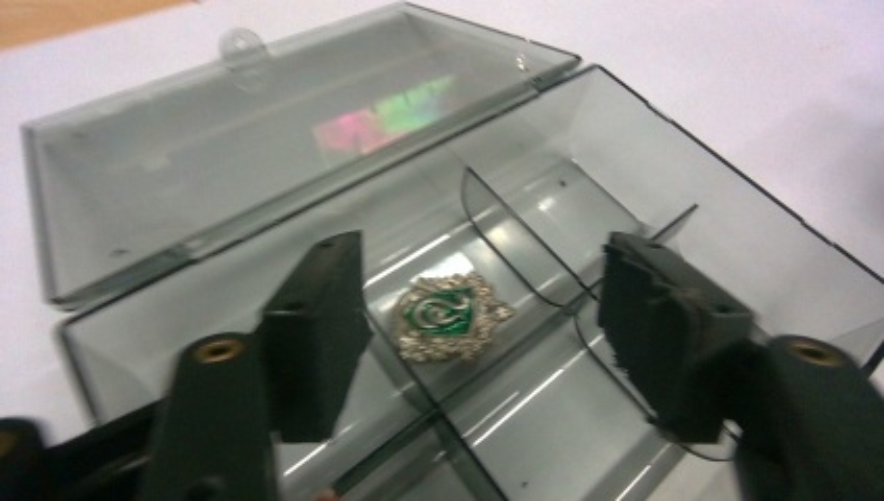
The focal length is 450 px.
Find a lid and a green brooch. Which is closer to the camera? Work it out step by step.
Lid: pixel (182, 161), depth ~ 18.1 cm
Green brooch: pixel (449, 309), depth ~ 14.6 cm
Compare the depths: 14.6 < 18.1
Closer: green brooch
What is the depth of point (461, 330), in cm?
14.1
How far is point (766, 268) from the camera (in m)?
0.18
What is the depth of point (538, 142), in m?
0.19
